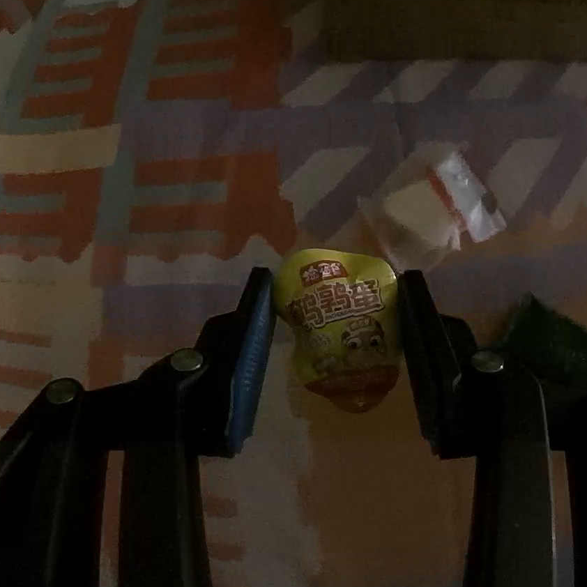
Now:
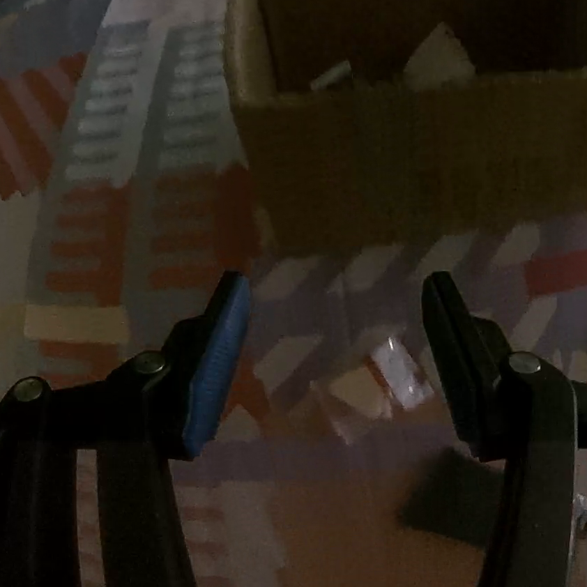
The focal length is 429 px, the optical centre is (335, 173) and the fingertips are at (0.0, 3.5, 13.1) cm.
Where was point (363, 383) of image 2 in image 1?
[425, 201]
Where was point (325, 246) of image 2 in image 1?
[373, 52]
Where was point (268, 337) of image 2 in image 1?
[300, 150]
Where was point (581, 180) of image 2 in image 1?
out of view
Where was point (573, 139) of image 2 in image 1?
out of view
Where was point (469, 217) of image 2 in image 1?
[529, 40]
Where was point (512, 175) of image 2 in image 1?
out of view
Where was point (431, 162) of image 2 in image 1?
out of view
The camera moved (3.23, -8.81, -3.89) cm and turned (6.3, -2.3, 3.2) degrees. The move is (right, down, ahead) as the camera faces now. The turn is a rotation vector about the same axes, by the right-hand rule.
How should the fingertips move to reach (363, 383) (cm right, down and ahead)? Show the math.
Match in image 1: (425, 201)
Lens distortion: too large to triangulate
Estimated depth: about 22.1 cm
Right of the camera: about 1.6 cm
Down from the camera: about 11.8 cm
Offset = (right, down, depth) - fingertips = (1.6, 11.8, 22.1) - (0.0, 3.5, 13.1) = (1.6, 8.3, 9.0) cm
Is that point where the fingertips would close? no
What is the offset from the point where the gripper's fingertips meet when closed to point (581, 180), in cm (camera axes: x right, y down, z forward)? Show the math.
Match in image 1: out of view, so can't triangulate
Estimated depth: about 22.1 cm
Right of the camera: about 14.3 cm
Down from the camera: about 0.4 cm
Offset = (right, down, depth) - fingertips = (14.3, 0.4, 22.1) - (0.0, 3.5, 13.1) = (14.3, -3.1, 9.0) cm
Is that point where the fingertips would close? no
